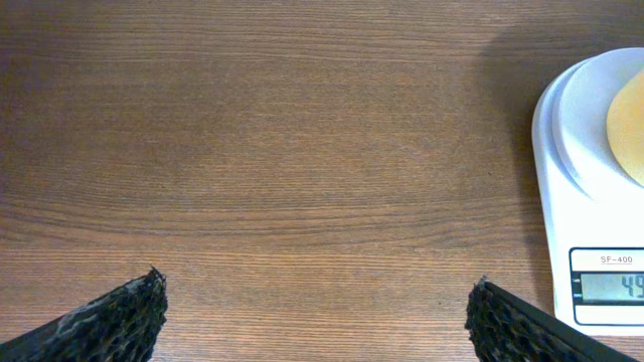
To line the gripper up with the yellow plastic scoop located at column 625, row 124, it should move 201 millimetres to the right and 12 millimetres up.
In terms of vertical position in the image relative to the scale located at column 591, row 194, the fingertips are further down.
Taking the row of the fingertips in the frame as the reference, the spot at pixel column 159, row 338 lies below it.
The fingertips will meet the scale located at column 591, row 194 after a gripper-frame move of 201 millimetres to the right, 43 millimetres down and 142 millimetres forward.
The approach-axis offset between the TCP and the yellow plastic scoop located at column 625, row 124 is 139 millimetres.
